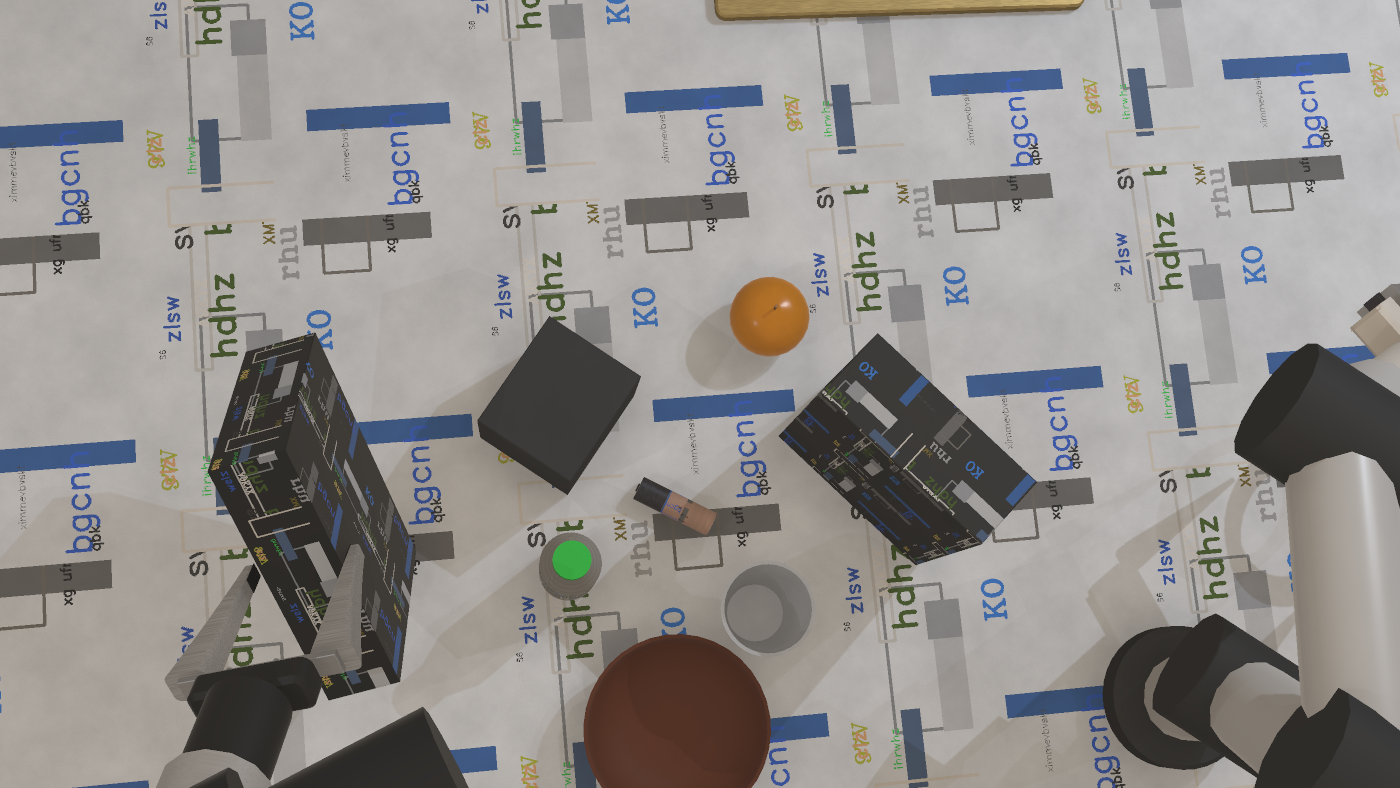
- Would a ruler show the bottle at (569, 566) as wider than 0.03 meters? Return a boolean.
- true
- Measure the bowl at (677, 718) to the battery at (674, 506), straight line.
- 0.18 meters
- Could you work out the distance between the bottle at (569, 566) and the box at (314, 504)?
- 0.22 meters
- Range to the box at (314, 504)?
- 1.17 meters
